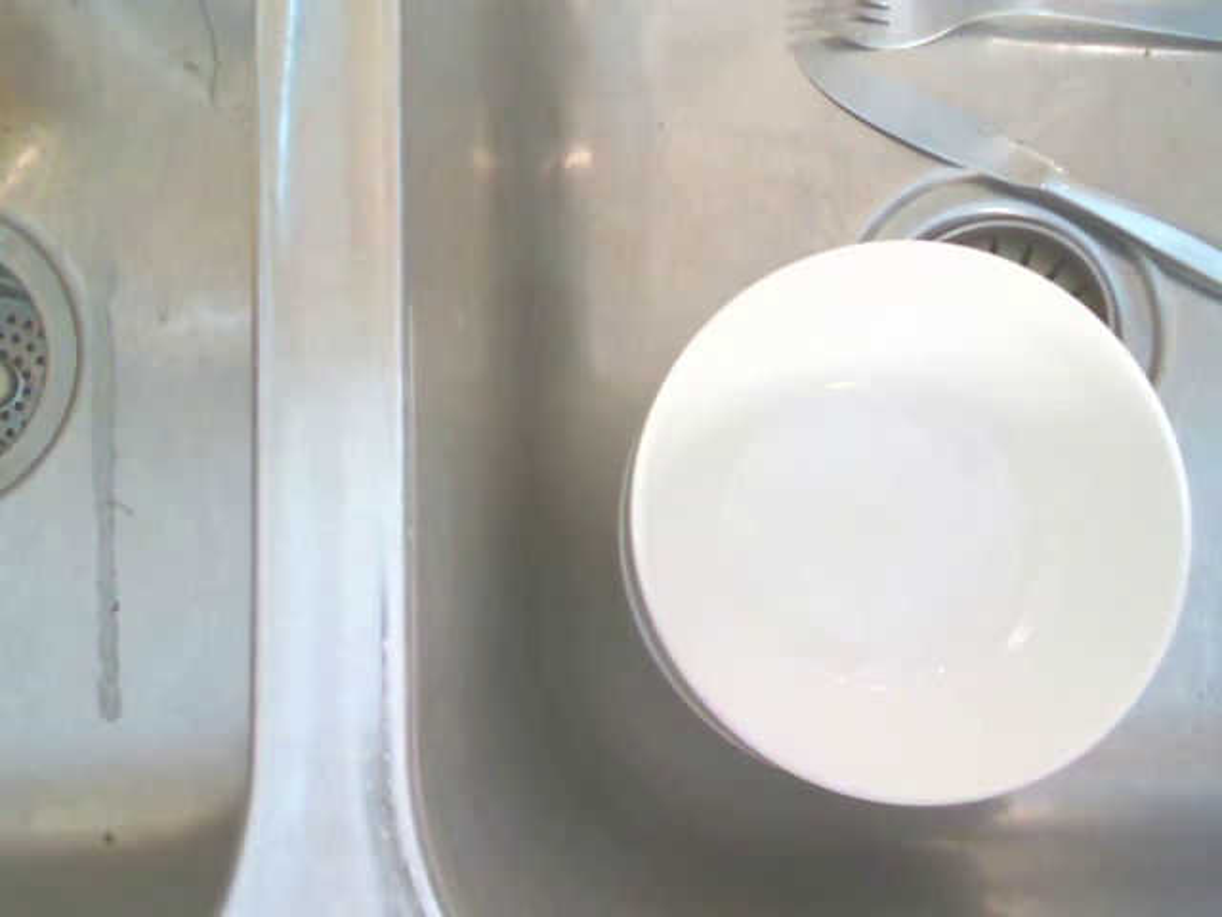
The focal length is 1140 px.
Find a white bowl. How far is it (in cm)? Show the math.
Position in the image: (909, 491)
Edge pixels: (658, 395), (1163, 648)
Span in the image = √((1163 − 658)² + (648 − 395)²) = 565 px
Actual span ≈ 14.4 cm
Depth = focal length × actual span / span in the image = 1140 × 14.4 / 565 = 29.1 cm
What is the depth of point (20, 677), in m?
0.387
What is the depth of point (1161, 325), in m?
0.397
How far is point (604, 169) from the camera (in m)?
0.398
